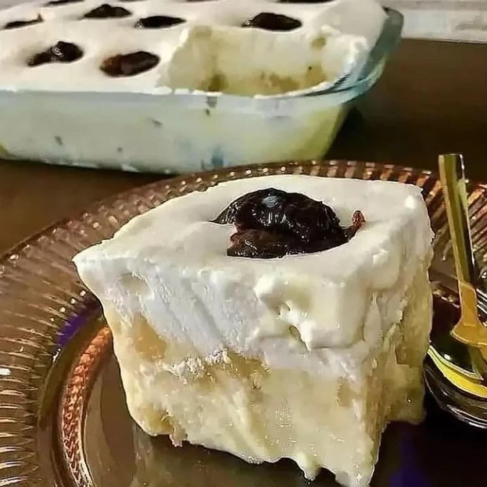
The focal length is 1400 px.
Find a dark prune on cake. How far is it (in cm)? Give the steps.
Location: (283, 224)
Opposite edges: (213, 221), (360, 226)
Size in pixels = sqrt((360 - 213)^2 + (226 - 221)^2) = 147 px
Physical size: about 3.3 cm
Distance from the camera = focal length * physical size / size in pixels = 1400 * 3.3 / 147 = 31.4 cm
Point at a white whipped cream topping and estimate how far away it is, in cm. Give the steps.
Location: (268, 290)
Opposite edges: (84, 280), (427, 263)
Size in pixels = sqrt((427 - 84)^2 + (280 - 263)^2) = 343 px
Physical size: about 7.6 cm
Distance from the camera = focal length * physical size / size in pixels = 1400 * 7.6 / 343 = 31.0 cm
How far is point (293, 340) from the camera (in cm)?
30.2
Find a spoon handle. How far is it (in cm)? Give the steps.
Location: (458, 215)
Opposite edges: (449, 153), (468, 283)
Size in pixels = sqrt((468 - 449)^2 + (283 - 153)^2) = 131 px
Physical size: about 3.3 cm
Distance from the camera = focal length * physical size / size in pixels = 1400 * 3.3 / 131 = 35.3 cm
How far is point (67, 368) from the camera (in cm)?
35.7
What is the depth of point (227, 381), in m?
0.321
